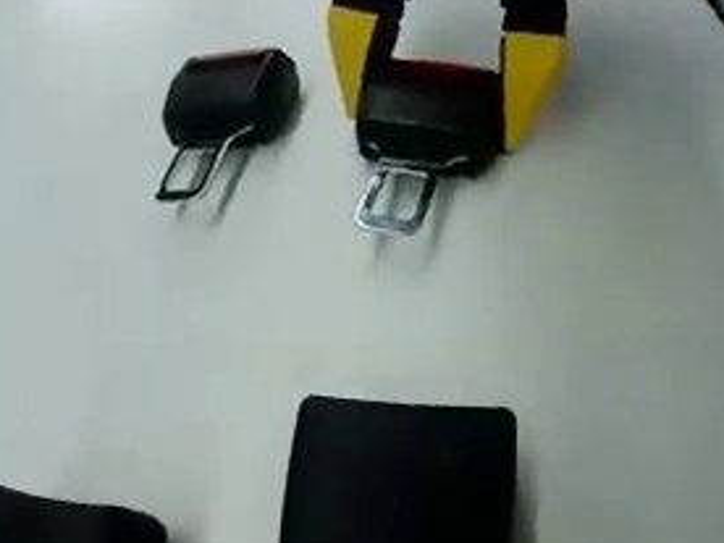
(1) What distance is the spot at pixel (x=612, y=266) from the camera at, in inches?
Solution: 6.9
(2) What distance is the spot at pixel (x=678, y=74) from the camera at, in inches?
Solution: 9.7
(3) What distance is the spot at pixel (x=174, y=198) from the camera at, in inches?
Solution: 8.0
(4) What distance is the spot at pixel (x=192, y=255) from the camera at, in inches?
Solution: 7.6
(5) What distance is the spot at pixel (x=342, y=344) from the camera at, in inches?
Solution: 6.5
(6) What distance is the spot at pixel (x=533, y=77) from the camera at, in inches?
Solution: 7.4
